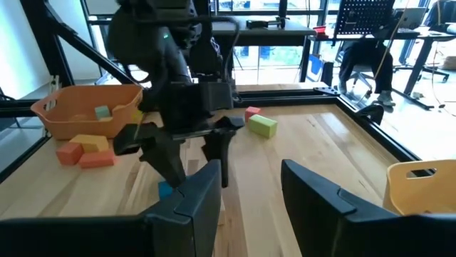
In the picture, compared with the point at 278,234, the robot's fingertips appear higher.
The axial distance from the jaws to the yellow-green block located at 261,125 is 16 in.
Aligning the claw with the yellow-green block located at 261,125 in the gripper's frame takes 2 in right and 5 in down.
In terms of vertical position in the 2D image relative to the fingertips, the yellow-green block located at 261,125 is further up.
